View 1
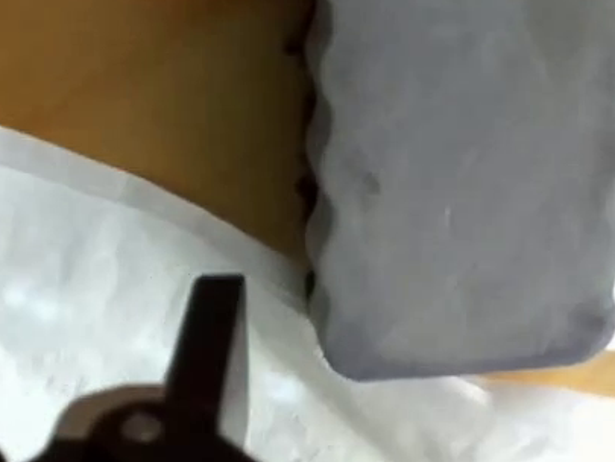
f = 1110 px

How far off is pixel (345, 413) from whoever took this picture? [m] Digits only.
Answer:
0.238
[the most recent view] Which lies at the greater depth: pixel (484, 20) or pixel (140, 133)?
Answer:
pixel (140, 133)
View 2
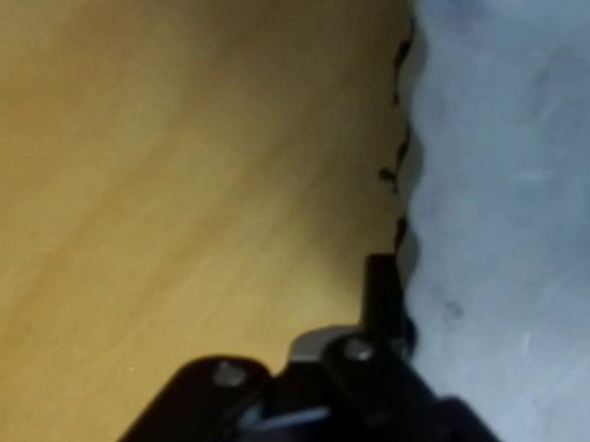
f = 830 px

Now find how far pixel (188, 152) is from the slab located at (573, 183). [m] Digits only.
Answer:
0.098
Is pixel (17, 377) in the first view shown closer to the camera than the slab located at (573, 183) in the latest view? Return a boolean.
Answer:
false
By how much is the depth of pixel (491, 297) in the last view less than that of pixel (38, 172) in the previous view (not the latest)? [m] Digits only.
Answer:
0.060
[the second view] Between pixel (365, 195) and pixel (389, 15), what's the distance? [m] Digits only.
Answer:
0.045
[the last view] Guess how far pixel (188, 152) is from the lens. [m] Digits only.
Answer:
0.200
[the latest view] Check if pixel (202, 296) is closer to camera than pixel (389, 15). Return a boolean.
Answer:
false
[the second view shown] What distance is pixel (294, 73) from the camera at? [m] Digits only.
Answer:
0.189
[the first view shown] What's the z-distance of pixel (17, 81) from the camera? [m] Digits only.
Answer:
0.194
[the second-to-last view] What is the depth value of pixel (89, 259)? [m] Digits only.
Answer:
0.213
